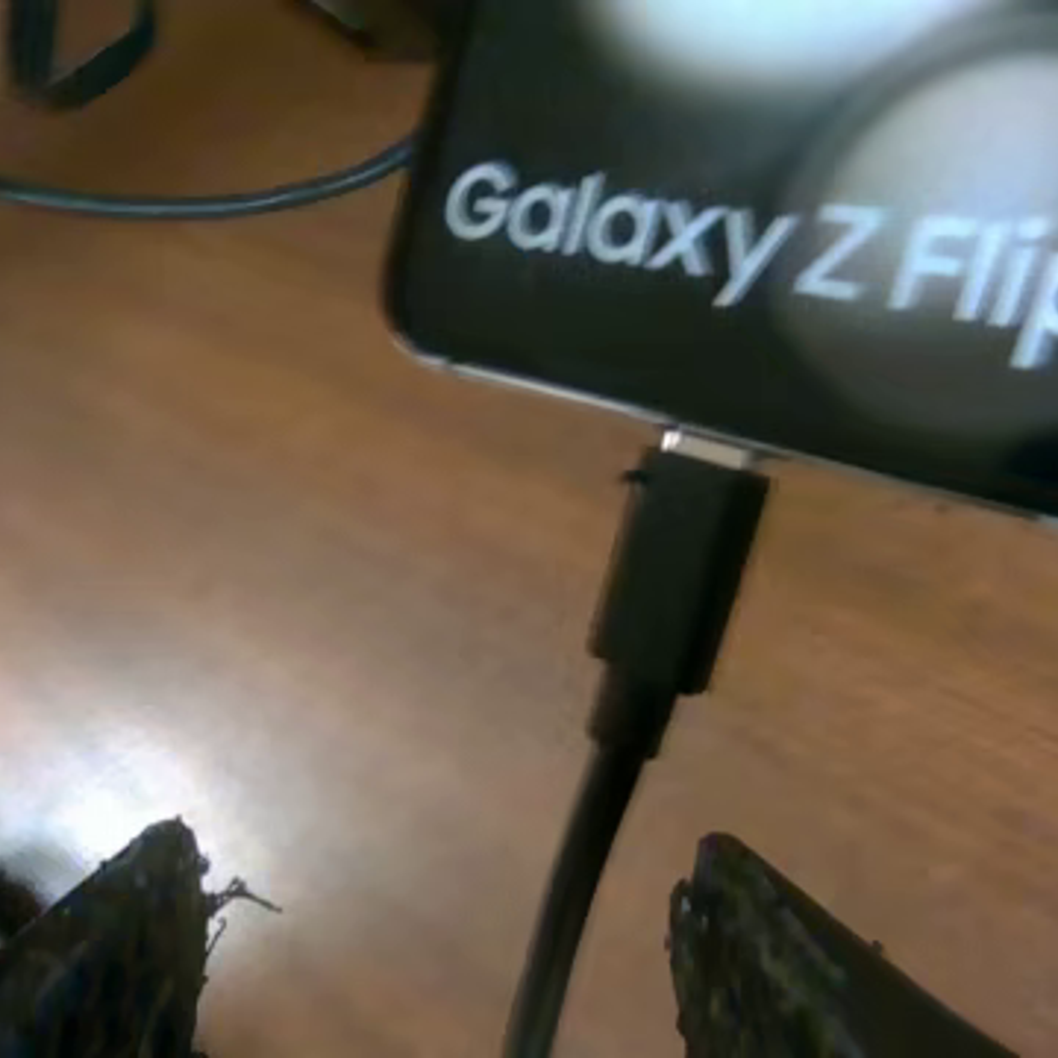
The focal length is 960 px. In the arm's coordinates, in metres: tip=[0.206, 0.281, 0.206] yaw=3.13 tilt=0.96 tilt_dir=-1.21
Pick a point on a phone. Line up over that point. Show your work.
Phone: at (950, 245)
Where the gripper would land: (807, 945)
Gap right in the picture ≈ 0.054 m
Gap up in the picture ≈ 0.036 m
Picture right, in the arm's axes = (cos(yaw), sin(yaw)) = (cos(3.13), sin(3.13)) = (-1.000, 0.012)
Picture up, in the arm's axes = (-sin(yaw), cos(yaw)) = (-0.012, -1.000)
Move = gap right × picture right + gap up × picture up = 0.054 × (-1.000, 0.012) + 0.036 × (-0.012, -1.000) = (-0.054, -0.035) m
New position = tip + move = (0.206, 0.281) + (-0.054, -0.035) = (0.152, 0.246) m
Distance to move = √((-0.054)² + (-0.035)²) = 0.064 m
Lined up before moving (within 0.02 m)? 0.064 ≥ 0.02, so no
